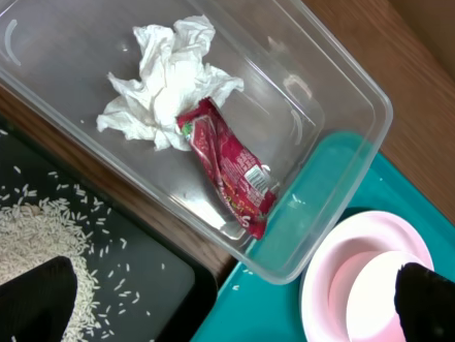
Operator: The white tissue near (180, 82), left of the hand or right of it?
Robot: left
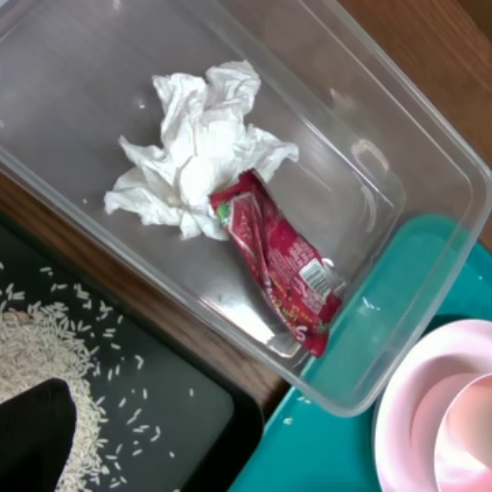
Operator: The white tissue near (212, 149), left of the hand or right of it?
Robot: left
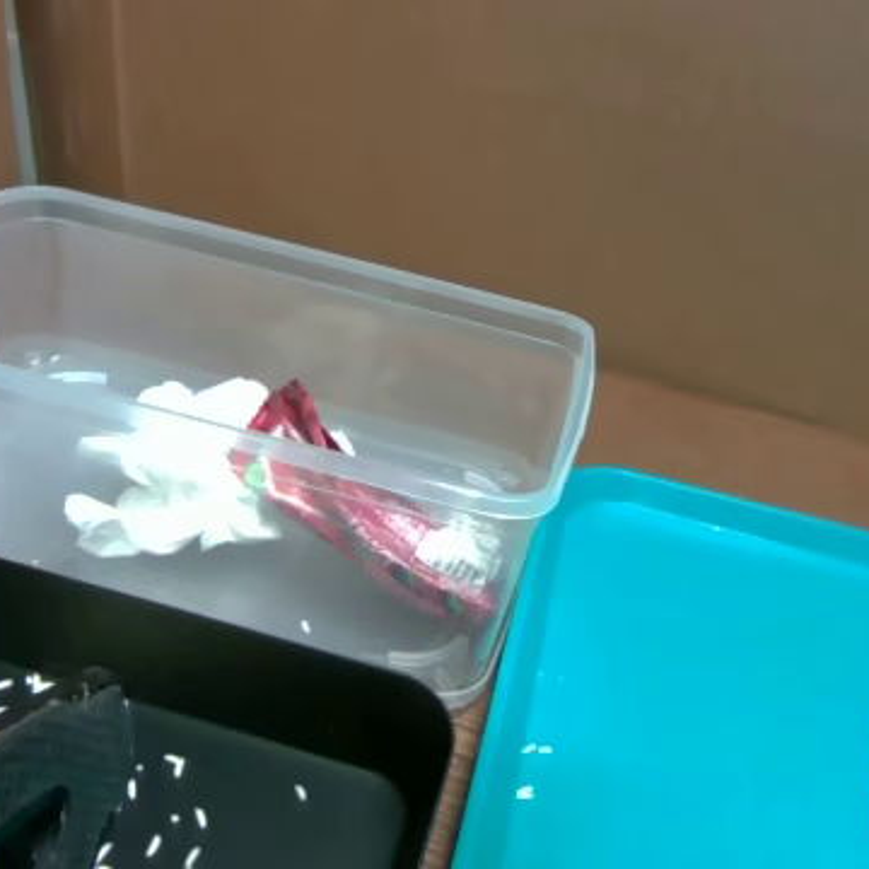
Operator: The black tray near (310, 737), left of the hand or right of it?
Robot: left
